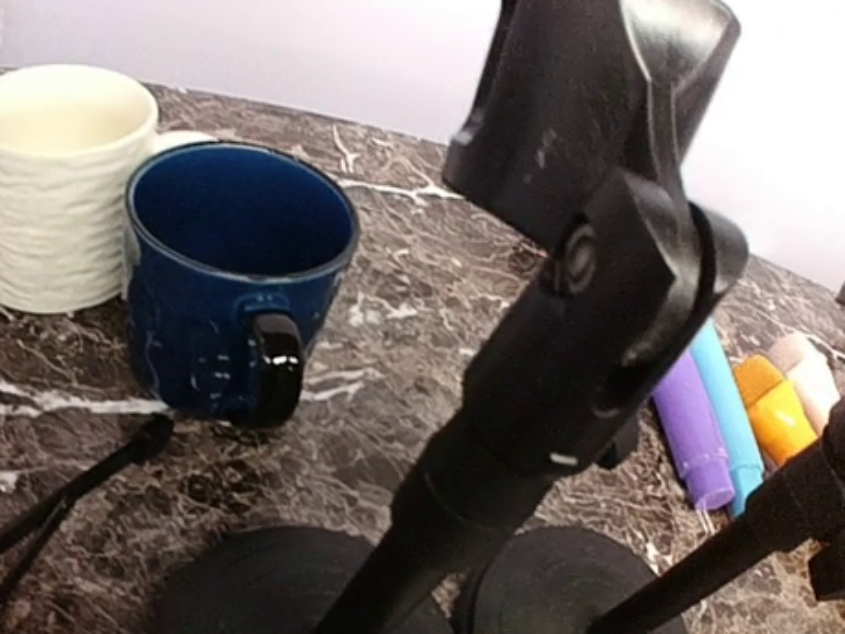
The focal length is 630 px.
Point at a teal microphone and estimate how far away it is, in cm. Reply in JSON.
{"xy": [746, 467], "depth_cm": 32.1}
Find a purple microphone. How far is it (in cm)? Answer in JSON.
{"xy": [682, 397], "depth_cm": 33.7}
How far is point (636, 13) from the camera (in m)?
0.068
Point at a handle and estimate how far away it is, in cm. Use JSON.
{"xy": [274, 329], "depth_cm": 19.6}
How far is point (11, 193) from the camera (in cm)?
21.6
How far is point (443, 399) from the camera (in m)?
0.312
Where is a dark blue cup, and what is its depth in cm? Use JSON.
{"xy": [245, 232], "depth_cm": 27.6}
